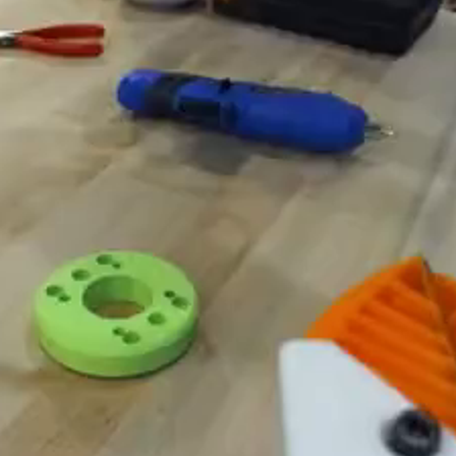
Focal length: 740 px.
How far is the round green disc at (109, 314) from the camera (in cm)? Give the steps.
True size ≈ 8.5 cm
Edge pixels: (33, 314), (196, 314)
Size in pixels = 196 − 33 = 163 px
Depth = focal length × true size ÷ size in pixels = 740 × 8.5 ÷ 163 = 38.6 cm
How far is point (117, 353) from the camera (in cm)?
36.8
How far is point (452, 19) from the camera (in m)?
0.89
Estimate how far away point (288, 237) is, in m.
0.50
